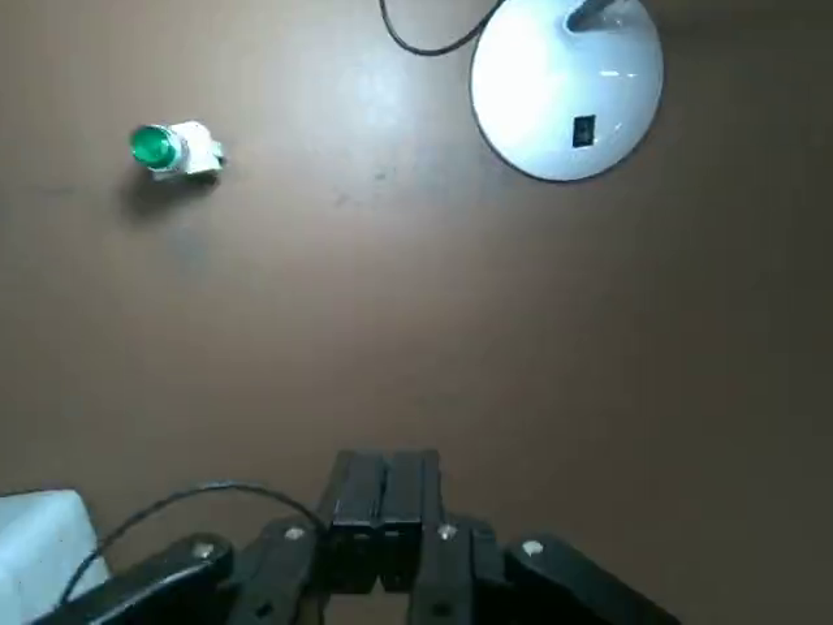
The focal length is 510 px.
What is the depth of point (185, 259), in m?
0.383
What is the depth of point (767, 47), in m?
0.371
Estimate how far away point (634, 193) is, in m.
0.391
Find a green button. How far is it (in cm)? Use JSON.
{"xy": [154, 150], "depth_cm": 29.0}
